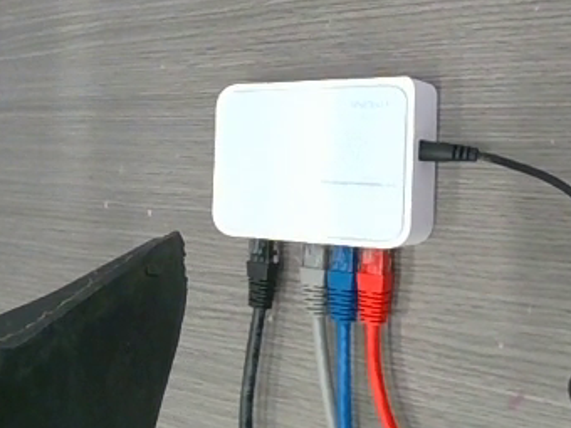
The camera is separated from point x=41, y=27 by 45.8 cm.
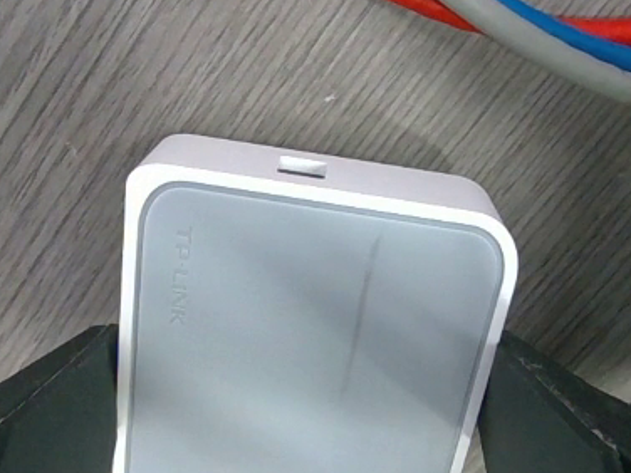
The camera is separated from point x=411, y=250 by 12.6 cm.
